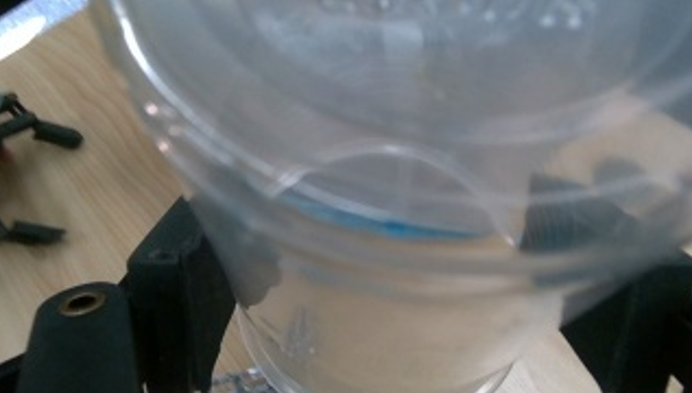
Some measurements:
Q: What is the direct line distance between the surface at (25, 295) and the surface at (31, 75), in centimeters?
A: Somewhere around 25 cm.
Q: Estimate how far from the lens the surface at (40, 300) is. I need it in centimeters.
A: It's 39 cm away.
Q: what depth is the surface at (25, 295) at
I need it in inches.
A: I'd estimate 16 in.
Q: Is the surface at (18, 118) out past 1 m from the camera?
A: No.
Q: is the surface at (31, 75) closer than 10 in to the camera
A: No.
